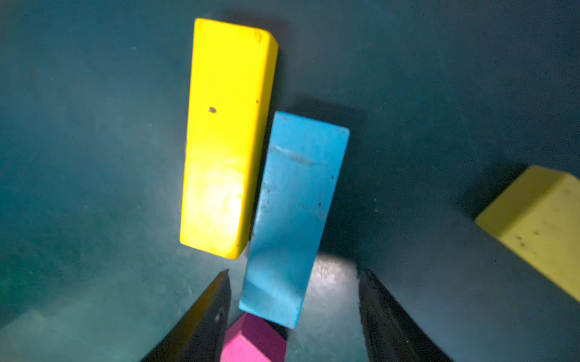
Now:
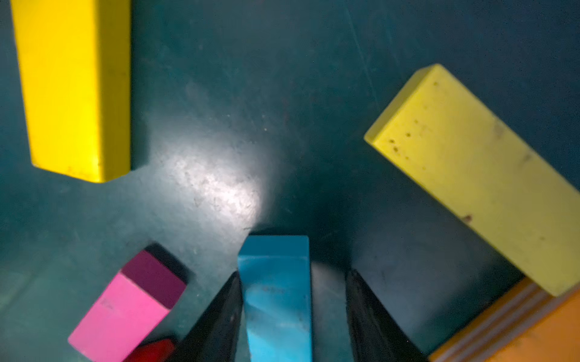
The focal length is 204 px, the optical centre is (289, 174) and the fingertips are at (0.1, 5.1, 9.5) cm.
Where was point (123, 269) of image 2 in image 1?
[243, 331]
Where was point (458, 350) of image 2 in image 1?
out of view
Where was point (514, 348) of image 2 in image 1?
out of view
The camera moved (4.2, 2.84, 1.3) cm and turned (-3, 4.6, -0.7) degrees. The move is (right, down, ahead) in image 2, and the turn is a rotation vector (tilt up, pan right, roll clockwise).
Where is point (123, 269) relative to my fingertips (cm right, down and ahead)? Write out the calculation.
In image 1: (243, 331)
Lens distortion: small
Without the rotation = (243, 331) rotated by (3, -4.6, 0.7) degrees = (226, 317)
Disparity in x = 226 - 123 = 103 px
Pixels from centre = 226 - 289 = -63 px
Depth = (focal length * move right - pixels from centre * move ahead) / disparity = (204 * 4.2 - (-63) * 1.3) / 103 = (856.8 - (-81.9)) / 103 = 938.7 / 103 = 9.1 cm
Right of the camera ~ -7.5 cm
Down from the camera ~ 4.0 cm
From the fingertips = (right, down, depth) - fingertips = (-7.5, 4.0, 9.1) - (0.1, 5.1, 9.5) = (-7.6, -1.1, -0.4) cm
Is that point where the fingertips would close? no
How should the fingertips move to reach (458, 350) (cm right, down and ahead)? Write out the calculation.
In image 1: out of view, so can't triangulate
Estimated depth ~ 9.4 cm
Right of the camera ~ 7.8 cm
Down from the camera ~ 7.6 cm
From the fingertips = (right, down, depth) - fingertips = (7.8, 7.6, 9.4) - (0.1, 5.1, 9.5) = (7.7, 2.5, -0.1) cm
Is that point where the fingertips would close? no
